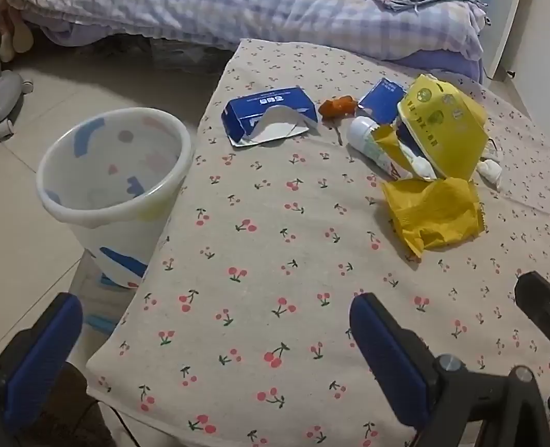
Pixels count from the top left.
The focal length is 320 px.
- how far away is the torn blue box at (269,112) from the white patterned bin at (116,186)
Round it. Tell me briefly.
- About 27 cm apart.
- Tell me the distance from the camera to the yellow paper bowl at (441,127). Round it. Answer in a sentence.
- The yellow paper bowl at (441,127) sits about 28 cm away.
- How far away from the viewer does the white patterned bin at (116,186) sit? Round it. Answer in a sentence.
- The white patterned bin at (116,186) sits about 44 cm away.
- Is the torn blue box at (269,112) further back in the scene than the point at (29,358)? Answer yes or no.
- yes
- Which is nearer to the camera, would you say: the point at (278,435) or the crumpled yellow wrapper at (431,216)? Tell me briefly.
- The point at (278,435).
